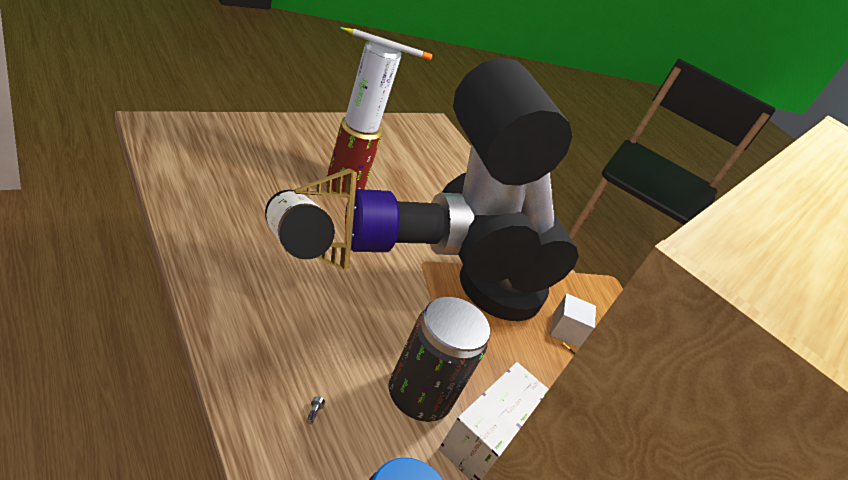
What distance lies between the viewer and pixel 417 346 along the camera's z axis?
0.70 metres

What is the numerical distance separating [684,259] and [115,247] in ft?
6.67

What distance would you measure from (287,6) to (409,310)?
329.5 centimetres

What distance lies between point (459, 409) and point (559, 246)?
0.840 ft

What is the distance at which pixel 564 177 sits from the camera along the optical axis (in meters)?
3.29

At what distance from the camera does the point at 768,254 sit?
365mm

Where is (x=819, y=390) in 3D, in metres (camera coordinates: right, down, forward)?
(0.187, 0.071, 0.298)

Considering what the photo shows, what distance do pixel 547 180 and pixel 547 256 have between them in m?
0.12

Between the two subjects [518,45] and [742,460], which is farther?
[518,45]

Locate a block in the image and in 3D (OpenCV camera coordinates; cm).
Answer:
(573, 320), at (21.6, 11.6, 91.1)

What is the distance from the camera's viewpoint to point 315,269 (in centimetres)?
88.9

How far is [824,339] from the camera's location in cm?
31.7

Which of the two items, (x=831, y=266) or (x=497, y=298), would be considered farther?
(x=497, y=298)

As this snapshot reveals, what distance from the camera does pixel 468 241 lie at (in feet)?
2.58

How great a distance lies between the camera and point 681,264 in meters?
0.33

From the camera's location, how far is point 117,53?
2.85 metres

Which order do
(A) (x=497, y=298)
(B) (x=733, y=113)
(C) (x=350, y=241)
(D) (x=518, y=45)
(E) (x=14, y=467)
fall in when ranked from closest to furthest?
(C) (x=350, y=241) < (A) (x=497, y=298) < (E) (x=14, y=467) < (B) (x=733, y=113) < (D) (x=518, y=45)

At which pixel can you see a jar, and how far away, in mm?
(439, 358), 679 mm

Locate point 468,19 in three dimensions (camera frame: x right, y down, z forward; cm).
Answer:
(28.7, -142.2, 406.3)
